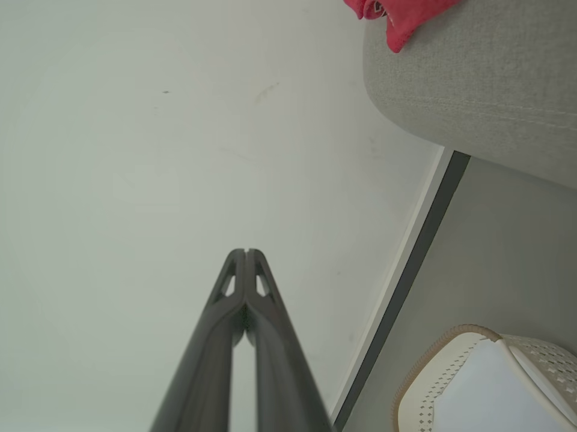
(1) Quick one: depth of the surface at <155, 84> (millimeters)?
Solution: Looks like 474 mm.
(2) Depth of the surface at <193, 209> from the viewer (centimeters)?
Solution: 56.7 cm, roughly.
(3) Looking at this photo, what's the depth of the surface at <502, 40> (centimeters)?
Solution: 19.6 cm from the camera.
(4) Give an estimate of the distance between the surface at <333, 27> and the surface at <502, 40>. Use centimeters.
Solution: ~37.1 cm
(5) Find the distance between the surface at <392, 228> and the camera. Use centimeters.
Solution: Roughly 67.6 cm.
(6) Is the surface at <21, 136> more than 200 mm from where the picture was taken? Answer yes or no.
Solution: yes
